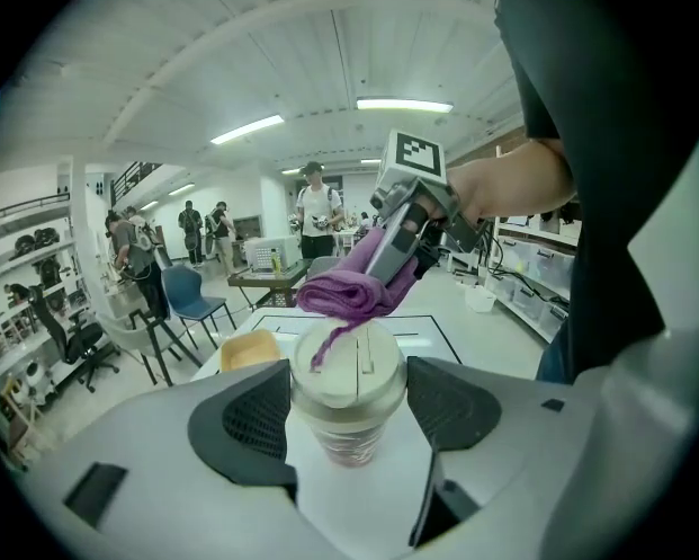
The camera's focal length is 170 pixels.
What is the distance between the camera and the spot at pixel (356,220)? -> About 16.9 ft
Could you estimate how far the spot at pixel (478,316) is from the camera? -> About 5.8 ft
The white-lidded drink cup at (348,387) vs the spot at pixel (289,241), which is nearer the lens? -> The white-lidded drink cup at (348,387)
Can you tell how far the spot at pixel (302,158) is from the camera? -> About 14.0 ft
